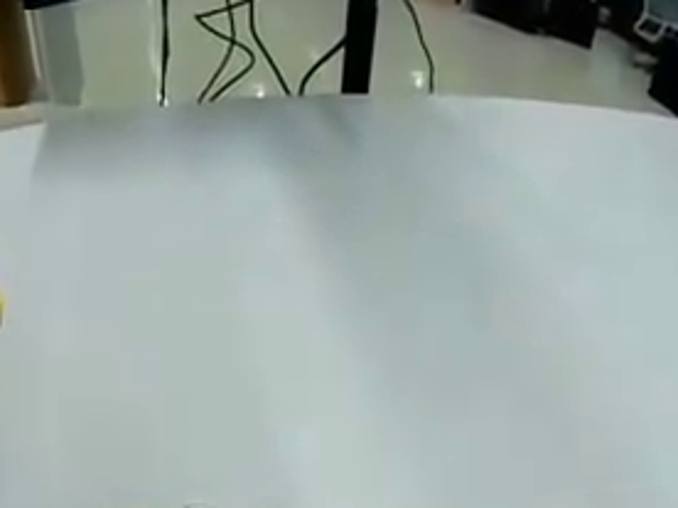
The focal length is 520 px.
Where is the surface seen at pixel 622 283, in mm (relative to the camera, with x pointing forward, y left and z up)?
(317, -196, -15)

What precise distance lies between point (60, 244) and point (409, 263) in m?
0.200

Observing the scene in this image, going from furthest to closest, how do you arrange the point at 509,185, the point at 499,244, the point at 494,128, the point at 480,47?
the point at 480,47, the point at 494,128, the point at 509,185, the point at 499,244

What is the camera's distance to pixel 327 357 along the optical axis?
23.5 cm

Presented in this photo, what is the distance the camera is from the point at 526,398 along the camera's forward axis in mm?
233

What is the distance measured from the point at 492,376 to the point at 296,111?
0.919 feet

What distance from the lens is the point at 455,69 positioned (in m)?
3.015

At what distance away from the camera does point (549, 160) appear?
1.424ft

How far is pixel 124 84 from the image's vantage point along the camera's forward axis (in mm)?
2384

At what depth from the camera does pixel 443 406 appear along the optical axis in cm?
22.4

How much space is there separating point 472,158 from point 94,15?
398.5cm

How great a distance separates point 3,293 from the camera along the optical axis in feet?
0.757

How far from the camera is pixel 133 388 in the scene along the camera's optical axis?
203 millimetres

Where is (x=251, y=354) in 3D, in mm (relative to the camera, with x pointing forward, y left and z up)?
(229, 39, -45)

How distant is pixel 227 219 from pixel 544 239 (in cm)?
21.1

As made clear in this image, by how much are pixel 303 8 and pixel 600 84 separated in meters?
2.338

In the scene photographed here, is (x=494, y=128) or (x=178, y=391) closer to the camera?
(x=178, y=391)

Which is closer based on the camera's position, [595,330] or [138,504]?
[138,504]

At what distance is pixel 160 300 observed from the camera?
0.245 m

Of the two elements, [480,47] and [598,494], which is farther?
[480,47]

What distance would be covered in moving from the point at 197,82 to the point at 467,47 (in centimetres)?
205.8

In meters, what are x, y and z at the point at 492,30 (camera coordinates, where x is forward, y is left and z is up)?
(4.129, -1.437, 1.909)

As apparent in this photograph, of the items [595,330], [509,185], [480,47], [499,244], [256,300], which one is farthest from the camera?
[480,47]
